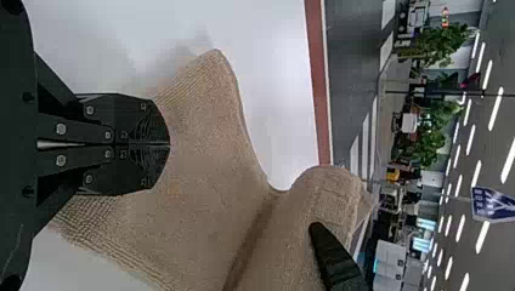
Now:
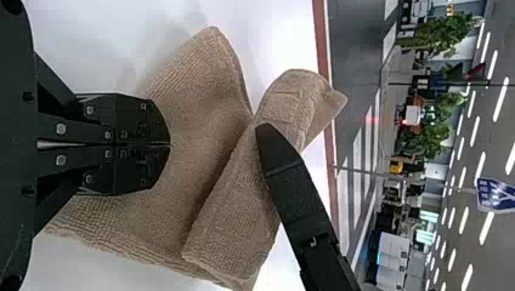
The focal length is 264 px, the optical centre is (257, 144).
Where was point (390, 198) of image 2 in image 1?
[387, 205]
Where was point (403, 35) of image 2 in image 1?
[400, 44]
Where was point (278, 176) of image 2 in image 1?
moved
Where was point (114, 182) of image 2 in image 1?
on the gripper
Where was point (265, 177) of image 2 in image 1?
moved
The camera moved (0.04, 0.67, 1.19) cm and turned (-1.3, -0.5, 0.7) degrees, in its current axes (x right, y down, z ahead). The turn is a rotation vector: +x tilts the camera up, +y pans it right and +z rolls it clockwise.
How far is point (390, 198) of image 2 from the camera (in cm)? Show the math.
Same point in image 1: (387, 205)
Lens distortion: small
Corrected for the turn = (387, 205) rotated by (1.3, 0.5, -0.7) degrees = (390, 197)
Disparity in y = 197 - 198 = -1 px, too small to triangulate
Depth: about 814.7 cm
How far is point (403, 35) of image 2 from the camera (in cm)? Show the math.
Same point in image 1: (400, 44)
Lens distortion: small
Corrected for the turn = (400, 44) rotated by (1.3, 0.5, -0.7) degrees = (403, 35)
Disparity in x = 403 - 403 = 0 px, too small to triangulate
Depth: about 736.0 cm
